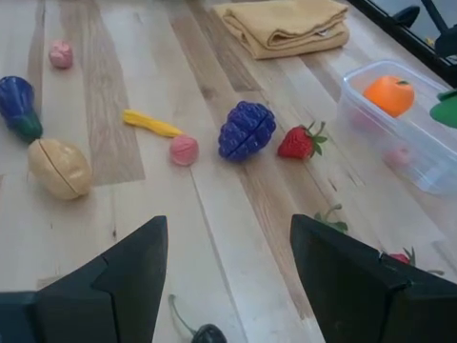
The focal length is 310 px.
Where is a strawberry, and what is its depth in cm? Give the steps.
Position in the image: (300, 146)
Endpoints: (280, 144), (327, 138)
Apparent size = √((327 − 280)² + (144 − 138)²) = 47 px
Actual size ≈ 4.6 cm
Depth = focal length × actual size ÷ apparent size = 310 × 4.6 ÷ 47 = 30.3 cm
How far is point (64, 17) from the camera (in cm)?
44.4
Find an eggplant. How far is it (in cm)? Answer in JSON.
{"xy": [12, 94], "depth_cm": 28.8}
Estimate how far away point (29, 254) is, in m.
0.228
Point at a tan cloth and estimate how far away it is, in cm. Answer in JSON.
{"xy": [283, 28], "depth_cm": 43.7}
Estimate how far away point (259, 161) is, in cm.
32.0
